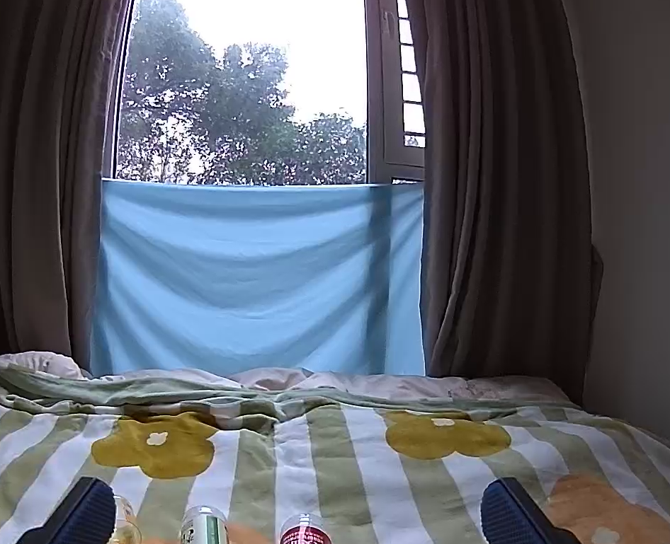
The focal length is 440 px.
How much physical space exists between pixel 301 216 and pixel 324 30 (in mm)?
718

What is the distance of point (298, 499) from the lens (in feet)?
1.882

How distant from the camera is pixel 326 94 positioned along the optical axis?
1420mm

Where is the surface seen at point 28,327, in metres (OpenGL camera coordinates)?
(-0.854, -0.118, -0.998)

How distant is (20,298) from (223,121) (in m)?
0.835

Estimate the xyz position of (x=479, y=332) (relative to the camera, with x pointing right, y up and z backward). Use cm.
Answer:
(44.8, -17.2, -128.6)

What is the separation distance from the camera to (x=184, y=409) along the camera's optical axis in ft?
2.633

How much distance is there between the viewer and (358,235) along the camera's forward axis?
1398 millimetres

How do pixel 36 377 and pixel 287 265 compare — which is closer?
pixel 36 377

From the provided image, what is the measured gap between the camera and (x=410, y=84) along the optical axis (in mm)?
1432

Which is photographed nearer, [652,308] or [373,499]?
[373,499]

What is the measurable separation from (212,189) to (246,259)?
246mm

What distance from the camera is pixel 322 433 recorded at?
29.63 inches

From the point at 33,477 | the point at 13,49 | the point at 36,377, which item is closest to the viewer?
the point at 33,477

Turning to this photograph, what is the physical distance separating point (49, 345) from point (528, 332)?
1.462 m

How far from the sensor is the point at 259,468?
2.138 ft

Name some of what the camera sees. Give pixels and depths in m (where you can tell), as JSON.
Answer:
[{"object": "blue cloth", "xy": [257, 279], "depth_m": 1.332}, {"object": "yellowish cup", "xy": [122, 530]}]

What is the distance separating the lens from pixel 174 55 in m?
1.310
